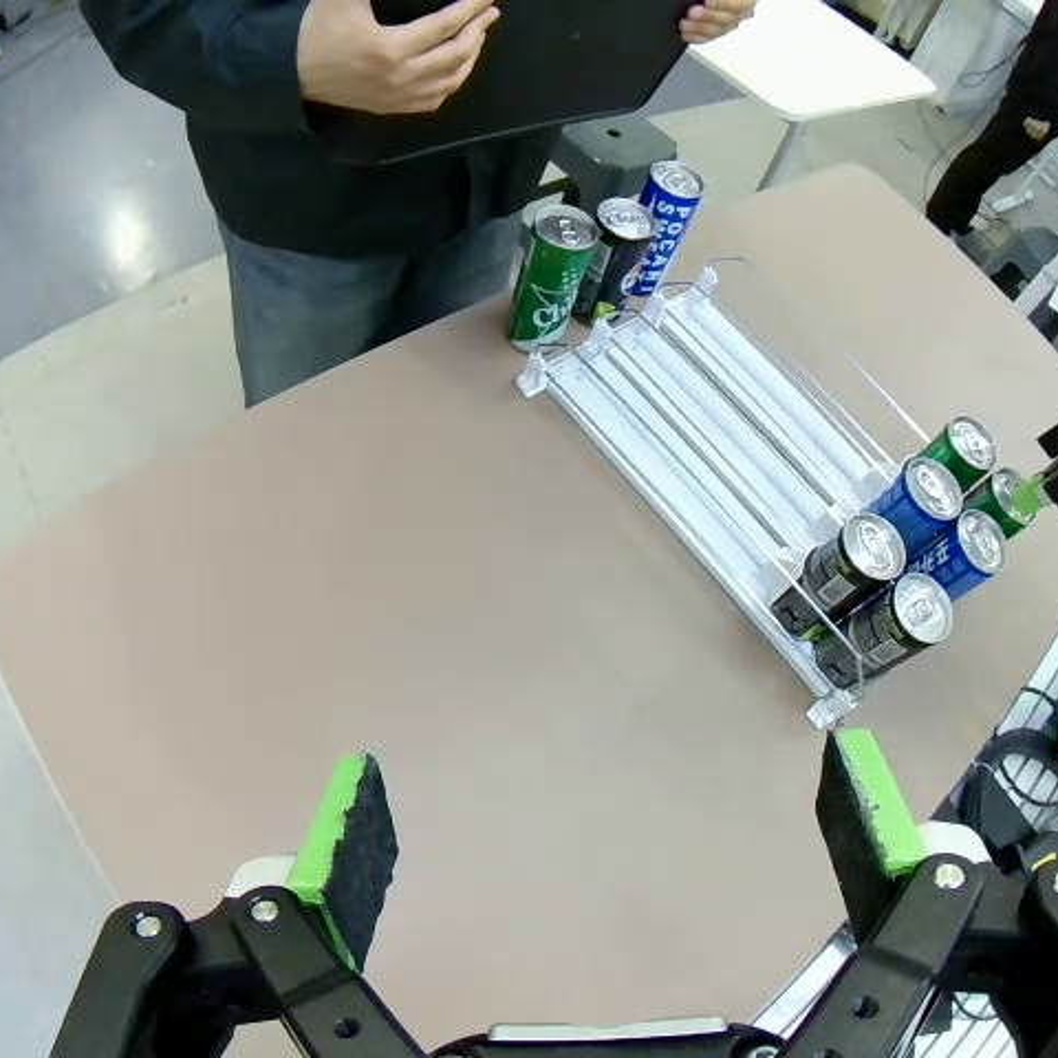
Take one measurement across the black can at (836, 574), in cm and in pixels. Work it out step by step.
True size ≈ 4.9 cm
Opposite edges: (816, 548), (858, 603)
Size in the image = √((858 − 816)² + (603 − 548)²) = 69 px
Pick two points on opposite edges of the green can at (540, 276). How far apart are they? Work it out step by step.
True size ≈ 4.8 cm
Opposite edges: (521, 270), (577, 289)
Size in the image = √((577 − 521)² + (289 − 270)²) = 59 px
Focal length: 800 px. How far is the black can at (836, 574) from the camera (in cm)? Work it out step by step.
Depth = focal length × true size / size in the image = 800 × 4.9 / 69 = 56.8 cm
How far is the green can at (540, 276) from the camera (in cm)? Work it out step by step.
Depth = focal length × true size / size in the image = 800 × 4.8 / 59 = 65.1 cm
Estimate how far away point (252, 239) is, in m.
0.69
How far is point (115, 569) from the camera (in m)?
0.52
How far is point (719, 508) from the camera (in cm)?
65.6
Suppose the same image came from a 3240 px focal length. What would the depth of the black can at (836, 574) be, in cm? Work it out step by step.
Depth = focal length × true size / size in the image = 3240 × 4.9 / 69 = 230.1 cm
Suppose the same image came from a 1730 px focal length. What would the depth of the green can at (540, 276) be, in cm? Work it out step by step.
Depth = focal length × true size / size in the image = 1730 × 4.8 / 59 = 140.7 cm
